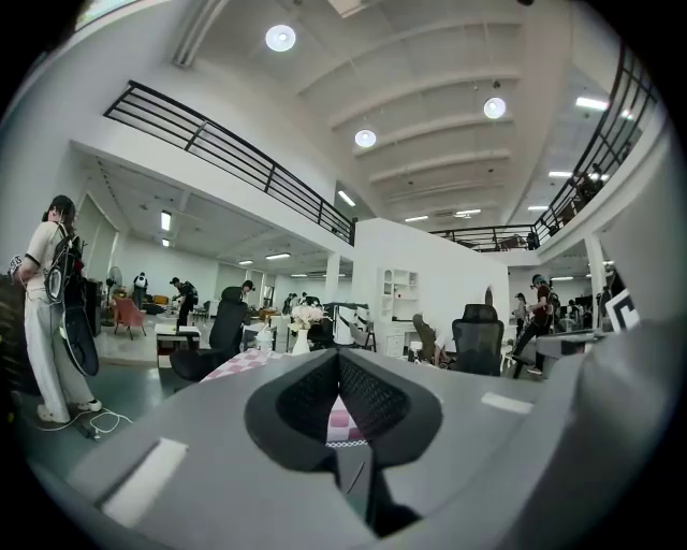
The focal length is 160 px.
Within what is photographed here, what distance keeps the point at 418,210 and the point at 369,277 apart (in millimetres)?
4132

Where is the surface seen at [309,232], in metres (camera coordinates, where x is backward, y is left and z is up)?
(-3.383, 0.608, 0.857)

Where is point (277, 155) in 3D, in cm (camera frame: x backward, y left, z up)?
(-296.0, 132.2, 256.8)

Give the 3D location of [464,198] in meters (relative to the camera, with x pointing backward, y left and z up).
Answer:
(-4.804, -4.700, 2.769)

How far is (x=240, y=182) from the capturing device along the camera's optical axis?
2.106 m

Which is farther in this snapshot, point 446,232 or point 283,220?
point 446,232

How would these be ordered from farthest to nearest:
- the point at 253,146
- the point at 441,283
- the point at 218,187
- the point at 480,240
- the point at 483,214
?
the point at 483,214 > the point at 480,240 > the point at 441,283 > the point at 253,146 > the point at 218,187

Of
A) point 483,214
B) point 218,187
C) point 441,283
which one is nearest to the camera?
point 218,187

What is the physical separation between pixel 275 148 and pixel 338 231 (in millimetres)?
2661

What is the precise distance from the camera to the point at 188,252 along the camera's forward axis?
14.545 ft

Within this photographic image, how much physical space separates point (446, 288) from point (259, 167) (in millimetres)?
4577

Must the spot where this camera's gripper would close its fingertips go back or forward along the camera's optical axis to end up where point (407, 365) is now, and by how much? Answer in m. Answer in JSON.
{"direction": "back", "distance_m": 0.036}

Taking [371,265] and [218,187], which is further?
[371,265]

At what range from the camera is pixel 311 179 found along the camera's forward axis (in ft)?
12.498

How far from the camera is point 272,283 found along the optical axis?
620.1 centimetres

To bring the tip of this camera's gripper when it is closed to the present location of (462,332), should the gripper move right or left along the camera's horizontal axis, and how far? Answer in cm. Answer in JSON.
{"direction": "right", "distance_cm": 113.3}

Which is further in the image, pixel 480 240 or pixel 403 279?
pixel 480 240

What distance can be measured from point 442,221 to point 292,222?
18.526 feet

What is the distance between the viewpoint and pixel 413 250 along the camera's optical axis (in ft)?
12.146

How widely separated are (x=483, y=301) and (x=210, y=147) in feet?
18.757

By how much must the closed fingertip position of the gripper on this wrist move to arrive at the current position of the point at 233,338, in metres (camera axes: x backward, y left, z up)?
(-1.134, 0.945, -0.545)

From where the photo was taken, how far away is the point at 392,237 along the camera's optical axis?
4002mm

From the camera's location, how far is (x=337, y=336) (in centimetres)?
306.6

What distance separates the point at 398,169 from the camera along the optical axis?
4995mm

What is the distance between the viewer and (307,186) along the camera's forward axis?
3.568m

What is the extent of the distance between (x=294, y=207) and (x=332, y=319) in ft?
8.333

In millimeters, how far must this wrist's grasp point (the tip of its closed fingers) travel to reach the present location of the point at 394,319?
3574
